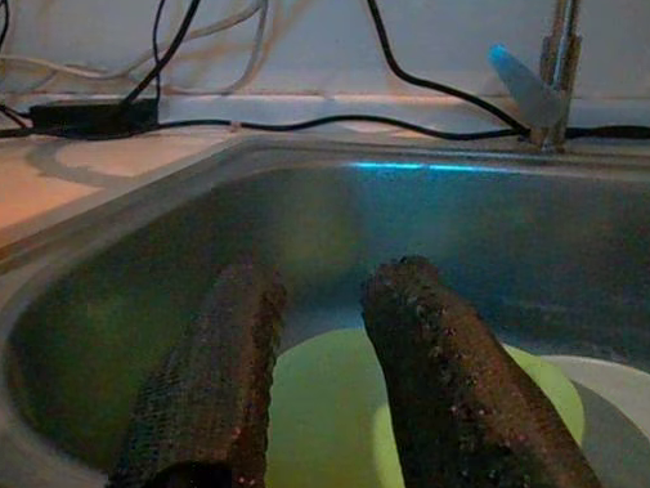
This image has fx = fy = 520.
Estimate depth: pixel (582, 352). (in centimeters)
42.9
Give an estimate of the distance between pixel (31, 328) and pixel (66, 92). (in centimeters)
48.4
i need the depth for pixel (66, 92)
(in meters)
0.598
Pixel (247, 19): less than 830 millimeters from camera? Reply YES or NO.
YES.
